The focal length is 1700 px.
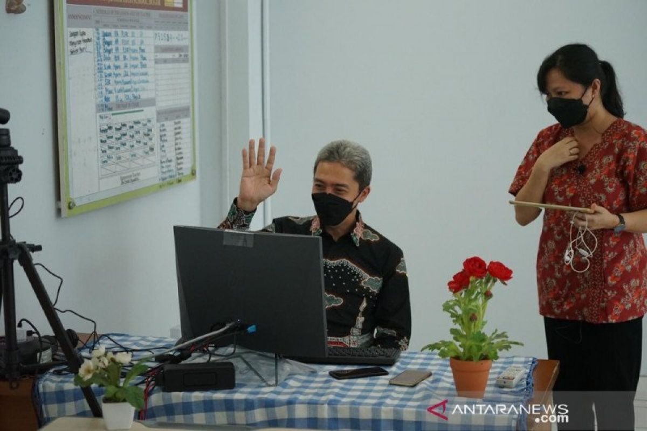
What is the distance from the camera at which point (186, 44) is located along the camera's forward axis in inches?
276

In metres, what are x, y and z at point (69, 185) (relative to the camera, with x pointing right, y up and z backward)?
(-0.79, 0.09, -5.31)

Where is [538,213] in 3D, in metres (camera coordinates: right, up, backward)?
(0.69, 0.01, -5.47)

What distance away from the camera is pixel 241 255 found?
4.23 metres

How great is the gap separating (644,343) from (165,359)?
13.6 ft

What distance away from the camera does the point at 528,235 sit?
320 inches

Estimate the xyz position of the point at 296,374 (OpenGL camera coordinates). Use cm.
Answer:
(-7, -41, -438)

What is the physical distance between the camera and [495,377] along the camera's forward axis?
4297 mm

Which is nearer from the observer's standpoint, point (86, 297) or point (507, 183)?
point (86, 297)

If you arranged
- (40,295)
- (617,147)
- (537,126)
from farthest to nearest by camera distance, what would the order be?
(537,126) > (617,147) > (40,295)

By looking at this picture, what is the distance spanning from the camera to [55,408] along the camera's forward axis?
4.24 metres

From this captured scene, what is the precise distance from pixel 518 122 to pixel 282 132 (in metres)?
1.25

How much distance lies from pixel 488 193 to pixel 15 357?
4.33 meters

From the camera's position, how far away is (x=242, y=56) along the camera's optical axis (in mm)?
7934

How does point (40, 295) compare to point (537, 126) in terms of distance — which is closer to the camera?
point (40, 295)

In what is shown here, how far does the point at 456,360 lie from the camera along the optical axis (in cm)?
404

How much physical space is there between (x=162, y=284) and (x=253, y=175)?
1.42 meters

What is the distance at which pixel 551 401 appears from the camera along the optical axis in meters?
4.41

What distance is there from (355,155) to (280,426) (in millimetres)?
1396

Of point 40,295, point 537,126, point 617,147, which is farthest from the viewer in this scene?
point 537,126

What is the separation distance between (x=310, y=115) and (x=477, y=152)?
2.93 ft

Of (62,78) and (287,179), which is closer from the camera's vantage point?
(62,78)

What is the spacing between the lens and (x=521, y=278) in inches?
324
